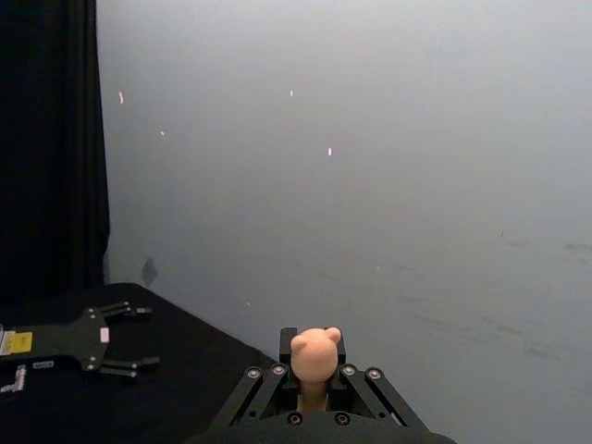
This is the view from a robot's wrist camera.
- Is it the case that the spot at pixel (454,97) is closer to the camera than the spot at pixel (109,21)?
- yep
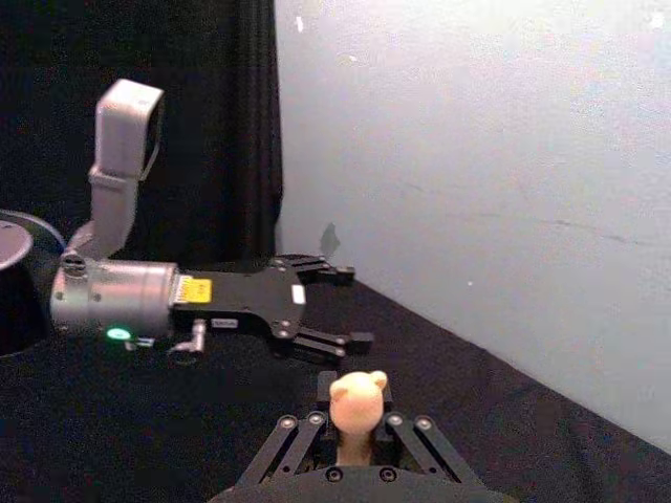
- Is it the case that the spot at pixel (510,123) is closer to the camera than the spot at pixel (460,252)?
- yep
